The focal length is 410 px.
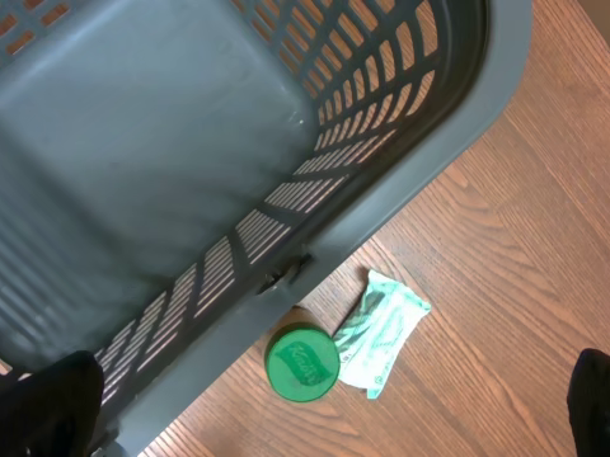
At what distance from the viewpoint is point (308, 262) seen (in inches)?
6.46

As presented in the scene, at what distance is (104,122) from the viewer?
40.4 cm

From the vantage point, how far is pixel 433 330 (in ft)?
1.53

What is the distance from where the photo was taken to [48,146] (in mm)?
398

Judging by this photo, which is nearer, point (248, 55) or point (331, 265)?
point (331, 265)

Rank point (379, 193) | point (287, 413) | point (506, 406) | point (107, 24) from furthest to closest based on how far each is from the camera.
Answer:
point (506, 406), point (287, 413), point (107, 24), point (379, 193)

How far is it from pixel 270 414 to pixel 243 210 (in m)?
0.22

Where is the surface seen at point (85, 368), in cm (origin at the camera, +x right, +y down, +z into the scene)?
(-4.6, 2.9, 8.7)

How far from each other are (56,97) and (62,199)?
9.7 cm

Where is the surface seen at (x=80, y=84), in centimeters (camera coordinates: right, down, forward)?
(-21.3, -13.7, 39.9)

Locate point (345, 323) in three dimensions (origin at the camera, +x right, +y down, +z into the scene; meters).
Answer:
(0.044, 0.102, 0.444)

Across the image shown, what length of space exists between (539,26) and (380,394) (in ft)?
1.54

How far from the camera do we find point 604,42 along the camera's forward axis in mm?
487

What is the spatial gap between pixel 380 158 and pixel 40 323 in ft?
1.26

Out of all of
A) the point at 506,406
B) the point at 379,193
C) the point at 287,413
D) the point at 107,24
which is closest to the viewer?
the point at 379,193

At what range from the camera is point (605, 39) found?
1.602 ft

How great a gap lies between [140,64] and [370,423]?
0.45 m

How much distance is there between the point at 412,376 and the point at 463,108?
0.37 meters

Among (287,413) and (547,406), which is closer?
(287,413)

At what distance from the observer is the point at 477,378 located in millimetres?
475

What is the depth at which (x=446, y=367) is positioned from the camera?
469mm

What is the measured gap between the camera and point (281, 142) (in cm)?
42.7

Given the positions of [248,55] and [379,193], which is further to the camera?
[248,55]
